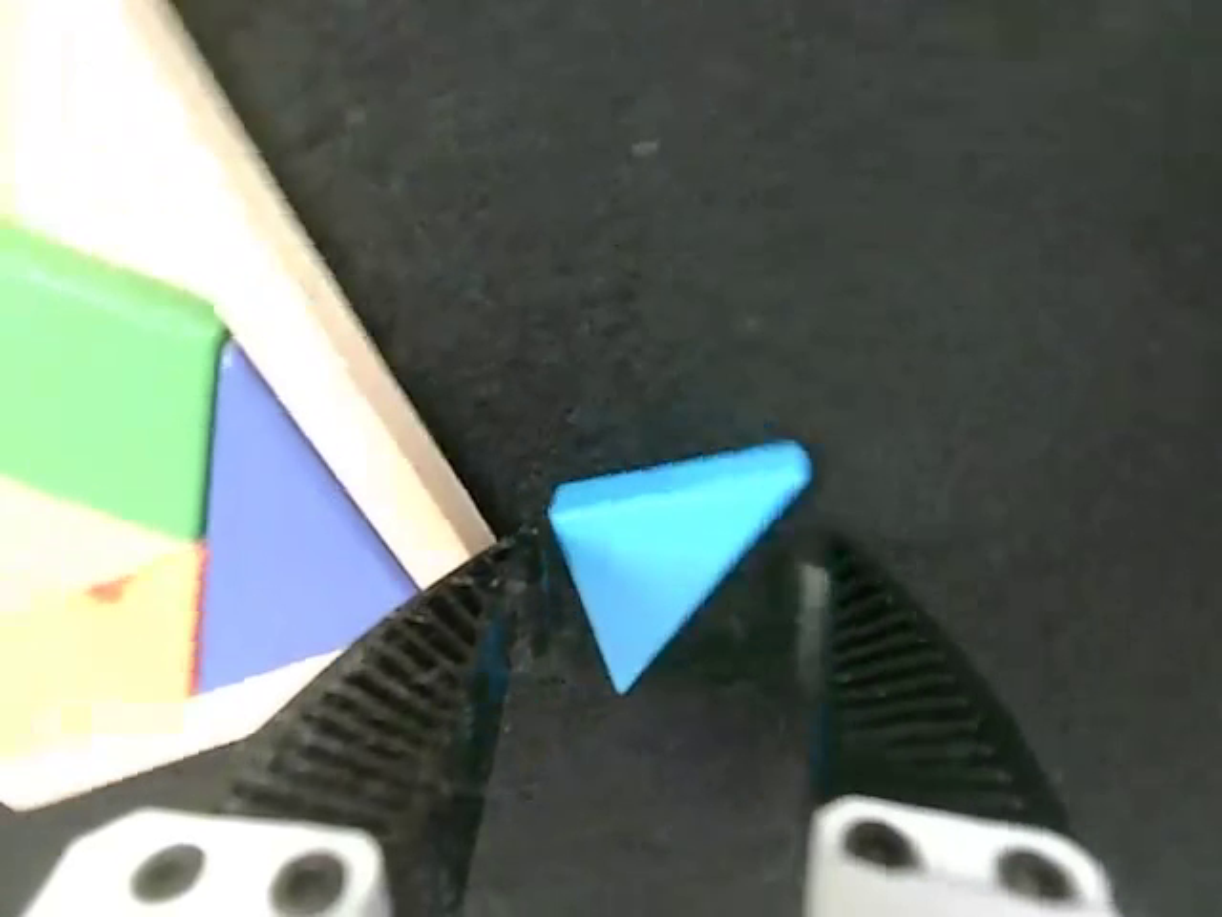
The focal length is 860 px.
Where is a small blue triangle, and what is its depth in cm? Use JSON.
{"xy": [652, 539], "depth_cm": 12.2}
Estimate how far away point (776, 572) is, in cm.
13.0
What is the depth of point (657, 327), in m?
0.113
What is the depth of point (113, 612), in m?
0.132
